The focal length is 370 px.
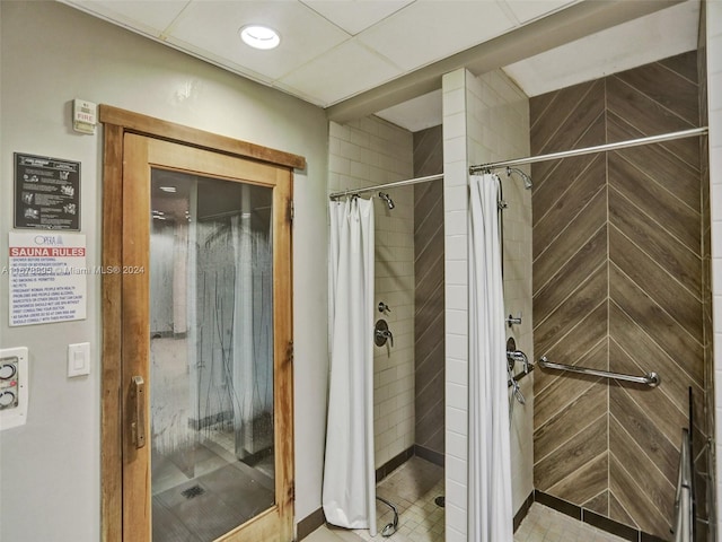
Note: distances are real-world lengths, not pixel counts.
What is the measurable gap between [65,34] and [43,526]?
1.85m

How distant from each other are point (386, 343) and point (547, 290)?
1227 millimetres

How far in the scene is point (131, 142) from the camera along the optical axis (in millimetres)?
1588

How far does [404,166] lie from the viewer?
3.16 m

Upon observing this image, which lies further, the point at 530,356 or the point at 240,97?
the point at 530,356

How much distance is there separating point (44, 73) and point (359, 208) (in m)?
1.50

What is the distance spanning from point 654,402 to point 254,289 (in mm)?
2374

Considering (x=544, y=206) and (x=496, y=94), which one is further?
(x=544, y=206)

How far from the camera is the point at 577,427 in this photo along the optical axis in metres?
2.39

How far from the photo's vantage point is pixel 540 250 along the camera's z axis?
8.36 feet

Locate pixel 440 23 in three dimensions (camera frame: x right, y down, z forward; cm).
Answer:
(34, -104, 156)

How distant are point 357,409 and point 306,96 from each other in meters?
1.91

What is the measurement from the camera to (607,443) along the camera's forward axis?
90.2 inches

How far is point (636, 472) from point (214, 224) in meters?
2.79

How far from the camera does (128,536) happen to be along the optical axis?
1.56m

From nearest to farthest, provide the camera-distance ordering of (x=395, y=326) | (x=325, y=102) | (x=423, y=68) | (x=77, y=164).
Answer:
(x=77, y=164)
(x=423, y=68)
(x=325, y=102)
(x=395, y=326)

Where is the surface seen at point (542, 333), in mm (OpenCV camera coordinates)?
(1243, 430, 2541)

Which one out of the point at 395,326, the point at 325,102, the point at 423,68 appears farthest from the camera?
the point at 395,326

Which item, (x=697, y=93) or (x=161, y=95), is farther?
(x=697, y=93)

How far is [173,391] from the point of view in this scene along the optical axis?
1.77m

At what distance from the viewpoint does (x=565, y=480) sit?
7.97 ft

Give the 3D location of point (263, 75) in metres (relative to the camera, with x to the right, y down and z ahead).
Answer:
(-0.52, -1.04, 1.96)

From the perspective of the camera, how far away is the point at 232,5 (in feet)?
4.70
